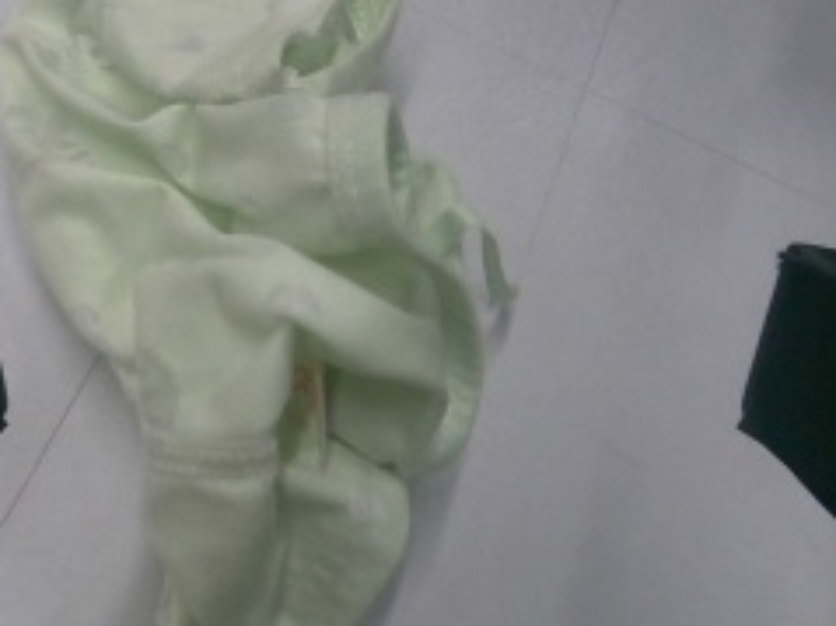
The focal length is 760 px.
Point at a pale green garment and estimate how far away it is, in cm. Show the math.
Location: (246, 229)
Edges: (117, 372), (464, 288)
Size in the image = √((464 − 117)² + (372 − 288)²) = 357 px
True size ≈ 7.7 cm
Distance = focal length × true size / size in the image = 760 × 7.7 / 357 = 16.4 cm
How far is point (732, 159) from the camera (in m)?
0.245
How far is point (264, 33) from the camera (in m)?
0.175
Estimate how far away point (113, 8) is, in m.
0.192
